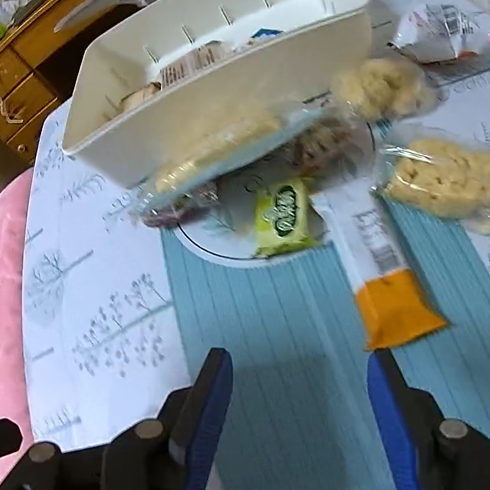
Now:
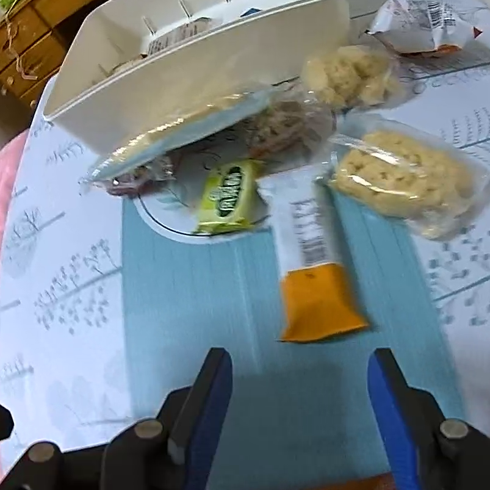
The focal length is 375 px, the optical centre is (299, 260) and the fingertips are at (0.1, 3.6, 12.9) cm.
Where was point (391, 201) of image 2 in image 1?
[449, 204]
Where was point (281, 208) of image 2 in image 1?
[343, 222]
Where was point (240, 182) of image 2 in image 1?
[295, 201]
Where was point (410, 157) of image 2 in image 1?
[459, 161]
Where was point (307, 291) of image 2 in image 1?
[386, 298]
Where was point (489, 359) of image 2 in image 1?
out of view
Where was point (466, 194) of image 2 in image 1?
out of view
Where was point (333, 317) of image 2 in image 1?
[414, 320]
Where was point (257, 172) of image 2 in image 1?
[309, 189]
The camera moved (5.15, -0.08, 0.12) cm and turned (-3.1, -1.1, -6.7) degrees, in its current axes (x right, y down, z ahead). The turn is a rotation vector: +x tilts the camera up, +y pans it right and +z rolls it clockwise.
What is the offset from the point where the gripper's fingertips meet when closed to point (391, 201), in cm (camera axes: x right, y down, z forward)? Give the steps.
Same point in image 1: (449, 204)
Lens distortion: too large to triangulate
Depth by eye ≈ 23.0 cm
Right of the camera ≈ 5.8 cm
Down from the camera ≈ -3.7 cm
Offset = (right, down, depth) - fingertips = (5.8, -3.7, 23.0) - (0.1, 3.6, 12.9) = (5.7, -7.3, 10.1) cm
Between the fingers? no
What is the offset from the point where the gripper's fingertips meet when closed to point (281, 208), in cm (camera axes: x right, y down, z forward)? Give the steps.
Same point in image 1: (343, 222)
Lens distortion: small
Without the rotation = (343, 222) rotated by (3.1, 1.1, 6.7) degrees = (356, 207)
Disparity in x = 356 - 281 = 75 px
Pixels from centre = 356 - 299 = 57 px
Depth = (focal length * move right - pixels from centre * move ahead) / disparity = (375 * 5.15 - 57 * 0.12) / 75 = (1931.25 - 6.84) / 75 = 1924.41 / 75 = 25.7 cm
Right of the camera = (x - centre x) * depth / focal length = (281 - 299) * 25.7 / 375 = -1.2 cm
Down from the camera = (y - centre y) * depth / focal length = (208 - 260) * 25.7 / 375 = -3.6 cm
Offset = (right, down, depth) - fingertips = (-1.2, -3.6, 25.7) - (0.1, 3.6, 12.9) = (-1.3, -7.2, 12.8) cm
Between the fingers? no
